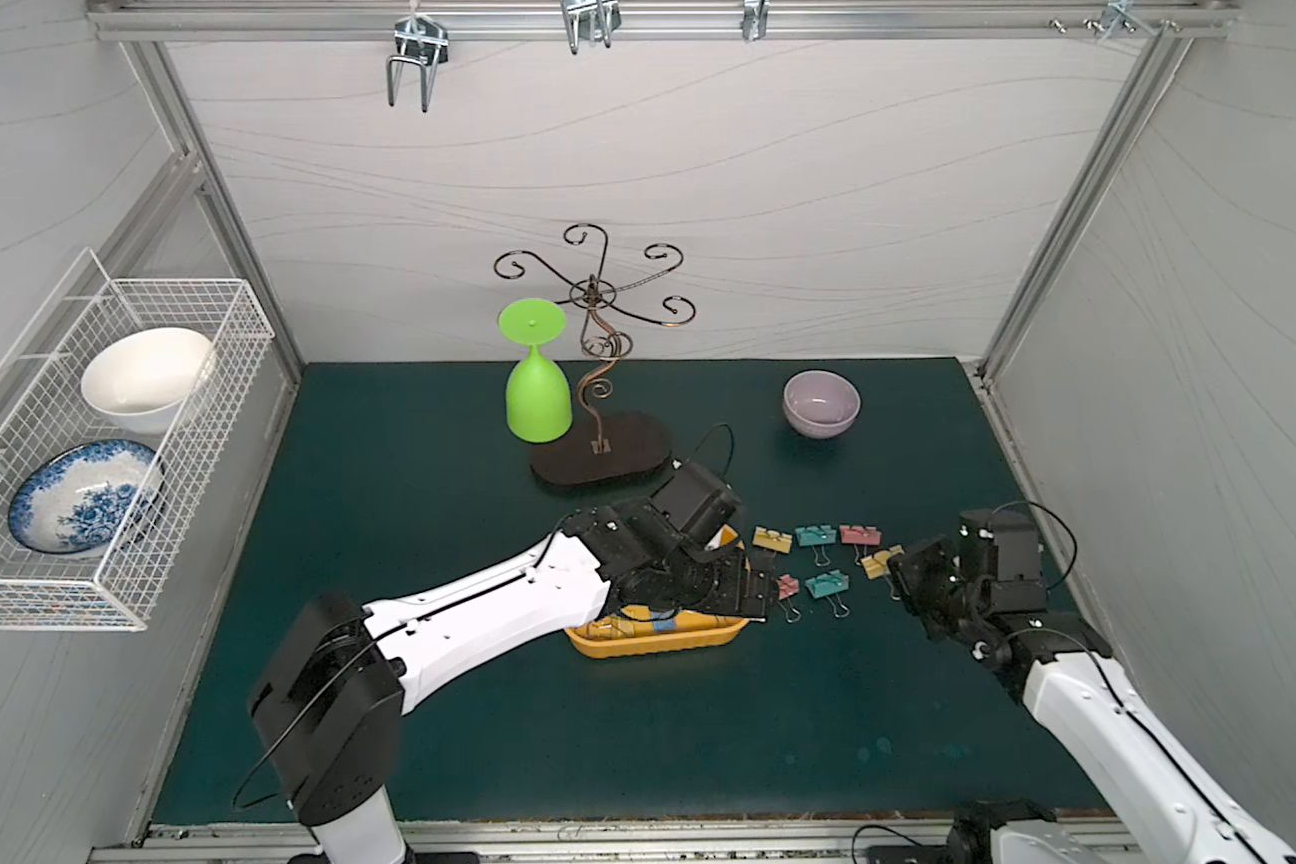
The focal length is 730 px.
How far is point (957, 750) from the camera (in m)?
0.84
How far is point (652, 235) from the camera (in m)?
0.94
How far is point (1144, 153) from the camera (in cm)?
94.0
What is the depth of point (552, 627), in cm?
55.9
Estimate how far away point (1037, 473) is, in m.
1.17
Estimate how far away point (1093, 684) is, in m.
0.55
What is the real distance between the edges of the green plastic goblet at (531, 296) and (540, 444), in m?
0.19
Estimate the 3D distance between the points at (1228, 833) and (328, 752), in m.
0.54
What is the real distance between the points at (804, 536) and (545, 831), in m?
0.50
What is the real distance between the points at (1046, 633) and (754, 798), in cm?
38.3
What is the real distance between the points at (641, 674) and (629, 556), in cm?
38.3
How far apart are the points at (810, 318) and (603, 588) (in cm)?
78.7
